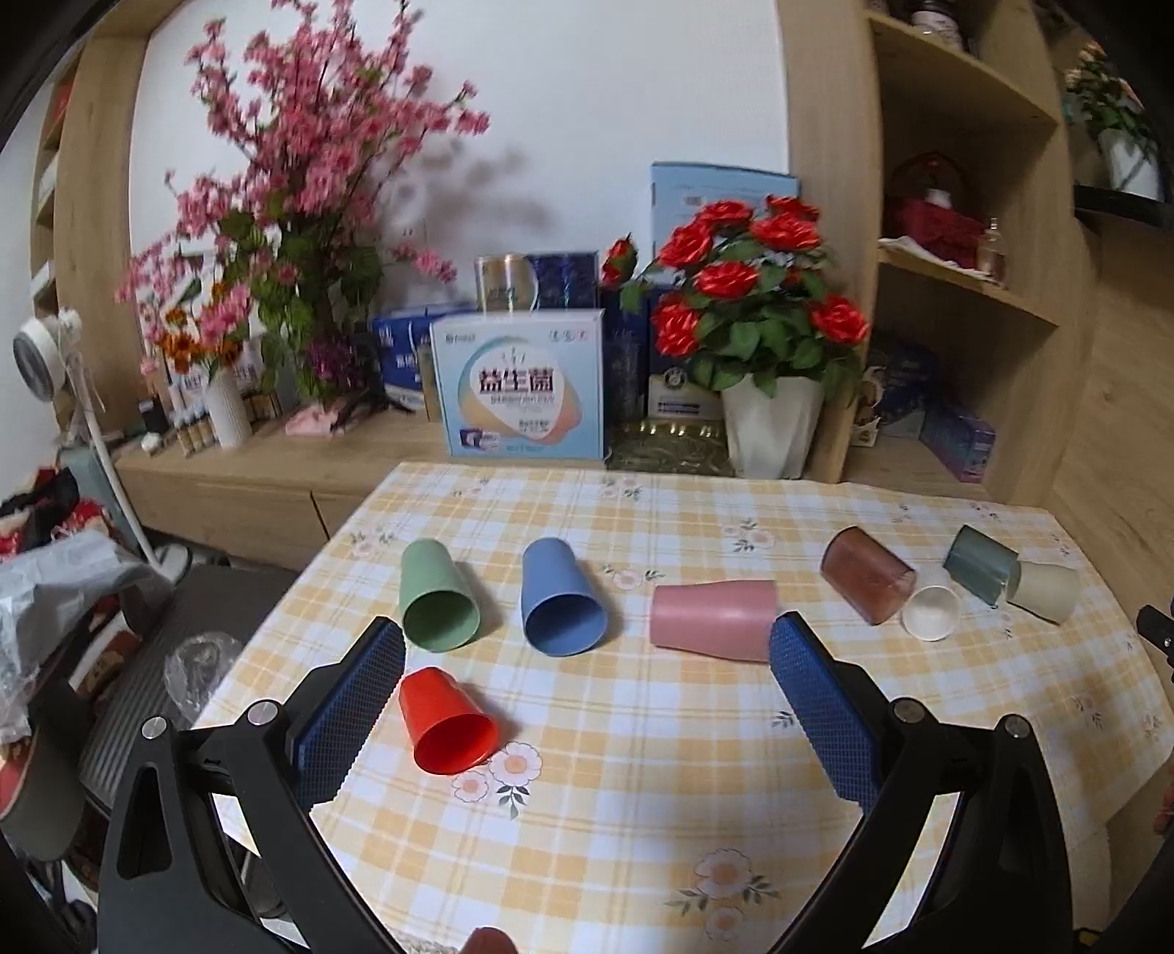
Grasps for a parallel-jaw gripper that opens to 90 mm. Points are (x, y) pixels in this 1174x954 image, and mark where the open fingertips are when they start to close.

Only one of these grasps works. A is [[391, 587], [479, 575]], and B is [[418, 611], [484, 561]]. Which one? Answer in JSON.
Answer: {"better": "A", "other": "finger_hits_object"}

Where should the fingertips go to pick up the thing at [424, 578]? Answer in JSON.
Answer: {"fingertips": [[394, 594], [471, 573]]}

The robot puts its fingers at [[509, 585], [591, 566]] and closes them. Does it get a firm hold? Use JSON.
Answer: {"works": true}

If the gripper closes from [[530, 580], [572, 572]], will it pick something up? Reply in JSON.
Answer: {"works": false, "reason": "too_narrow"}

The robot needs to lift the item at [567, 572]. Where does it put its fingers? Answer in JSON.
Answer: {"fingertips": [[505, 601], [593, 570]]}

